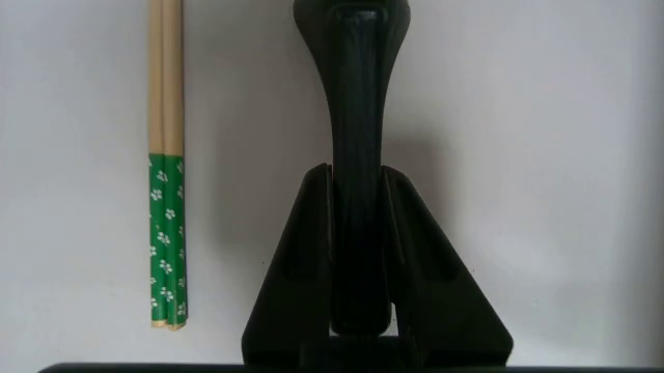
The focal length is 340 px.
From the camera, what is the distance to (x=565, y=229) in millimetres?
152

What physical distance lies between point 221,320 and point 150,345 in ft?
0.108

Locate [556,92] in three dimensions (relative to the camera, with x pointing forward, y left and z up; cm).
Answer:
(15.5, -10.4, 4.3)

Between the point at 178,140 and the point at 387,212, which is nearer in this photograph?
the point at 387,212

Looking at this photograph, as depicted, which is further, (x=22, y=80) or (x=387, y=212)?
(x=22, y=80)

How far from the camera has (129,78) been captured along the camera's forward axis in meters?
0.149

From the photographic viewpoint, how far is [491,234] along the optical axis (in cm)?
15.1

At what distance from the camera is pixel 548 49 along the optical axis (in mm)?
154

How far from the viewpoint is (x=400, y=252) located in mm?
89

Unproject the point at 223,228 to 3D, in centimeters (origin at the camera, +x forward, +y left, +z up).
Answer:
(14.9, 4.7, -1.9)

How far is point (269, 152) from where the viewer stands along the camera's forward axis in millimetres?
150

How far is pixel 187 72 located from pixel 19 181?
0.286 feet

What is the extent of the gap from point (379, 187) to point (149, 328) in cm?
12.0

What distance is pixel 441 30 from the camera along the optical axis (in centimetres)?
15.3

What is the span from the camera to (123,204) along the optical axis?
0.485ft

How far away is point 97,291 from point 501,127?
7.68 inches

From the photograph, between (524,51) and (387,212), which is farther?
(524,51)
